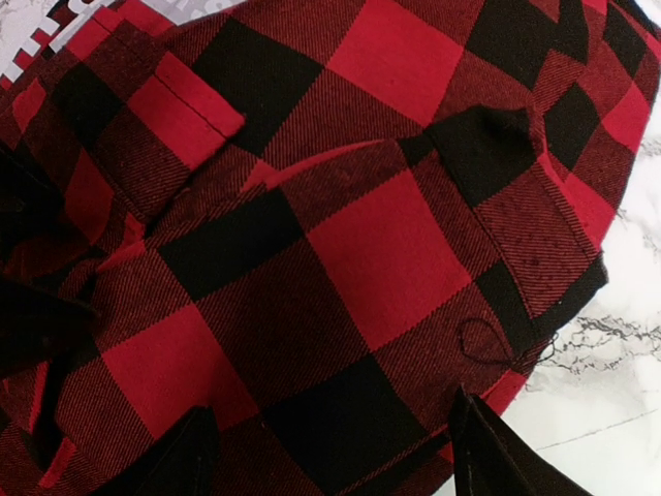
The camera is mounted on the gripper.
What depth would a depth sensor at the camera report for the point at (x=527, y=124)? I need it in meters. Format: JSON
=> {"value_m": 0.09}
Say the depth of the point at (x=446, y=49). I need it in meters. Format: JSON
=> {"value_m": 0.11}
Under 0.065 meters from the camera, the point at (x=200, y=113)? Format: JSON
=> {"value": false}
Need depth of the point at (x=82, y=166) from the camera. I need it in meters. Format: JSON
=> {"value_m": 0.10}
How far do you reckon the point at (x=553, y=39) is from the point at (x=553, y=323)? I need it in meters. Format: JSON
=> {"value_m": 0.11}
How far do you reckon the point at (x=446, y=49) is from the point at (x=281, y=173)? I need it in meters. Format: JSON
=> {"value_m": 0.07}
